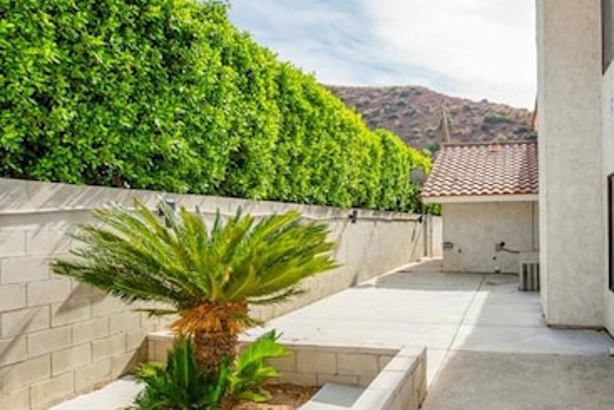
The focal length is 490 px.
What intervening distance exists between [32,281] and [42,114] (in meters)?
1.63

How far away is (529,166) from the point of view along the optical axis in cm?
1589

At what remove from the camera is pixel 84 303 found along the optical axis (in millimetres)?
5804

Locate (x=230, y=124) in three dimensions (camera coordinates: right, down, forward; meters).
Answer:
(-1.11, -1.23, 7.94)

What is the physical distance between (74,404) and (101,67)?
11.7ft

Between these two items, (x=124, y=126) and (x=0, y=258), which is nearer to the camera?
(x=0, y=258)

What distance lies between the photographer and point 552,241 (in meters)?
7.80

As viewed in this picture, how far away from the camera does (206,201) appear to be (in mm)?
7747

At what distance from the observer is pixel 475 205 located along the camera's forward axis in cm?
1580

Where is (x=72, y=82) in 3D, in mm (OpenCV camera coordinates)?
(-2344, -1248, 5599)

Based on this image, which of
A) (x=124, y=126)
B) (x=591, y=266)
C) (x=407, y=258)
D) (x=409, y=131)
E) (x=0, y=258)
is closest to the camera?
(x=0, y=258)

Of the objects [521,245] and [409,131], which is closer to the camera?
[521,245]

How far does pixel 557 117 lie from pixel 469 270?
8.87 m

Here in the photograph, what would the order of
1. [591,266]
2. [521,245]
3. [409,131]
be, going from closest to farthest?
[591,266] < [521,245] < [409,131]

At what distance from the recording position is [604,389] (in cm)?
495

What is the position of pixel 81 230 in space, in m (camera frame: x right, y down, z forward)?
(-2.32, 0.28, 5.65)

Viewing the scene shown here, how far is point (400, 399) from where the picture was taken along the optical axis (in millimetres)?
4093

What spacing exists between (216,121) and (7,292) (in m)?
3.58

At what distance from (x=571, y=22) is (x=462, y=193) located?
8019mm

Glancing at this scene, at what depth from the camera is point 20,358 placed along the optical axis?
16.7 feet

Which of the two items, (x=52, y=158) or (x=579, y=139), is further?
(x=579, y=139)

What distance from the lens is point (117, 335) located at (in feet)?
20.5

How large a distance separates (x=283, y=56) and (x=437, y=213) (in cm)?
1652
